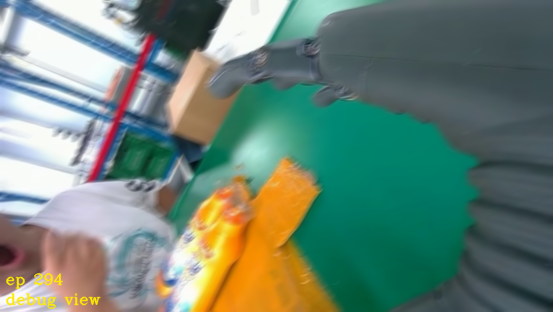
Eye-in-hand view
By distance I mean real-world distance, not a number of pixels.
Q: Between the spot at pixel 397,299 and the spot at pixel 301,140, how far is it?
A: Roughly 290 mm.
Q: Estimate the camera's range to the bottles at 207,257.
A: Roughly 497 mm.
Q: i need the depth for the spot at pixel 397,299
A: Roughly 306 mm.
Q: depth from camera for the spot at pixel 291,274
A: Roughly 423 mm.
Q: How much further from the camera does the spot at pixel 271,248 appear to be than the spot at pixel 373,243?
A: Roughly 123 mm.
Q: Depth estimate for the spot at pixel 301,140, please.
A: Roughly 512 mm.
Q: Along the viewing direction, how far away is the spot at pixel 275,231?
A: Roughly 475 mm.
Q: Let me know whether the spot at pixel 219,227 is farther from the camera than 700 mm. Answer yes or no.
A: No.
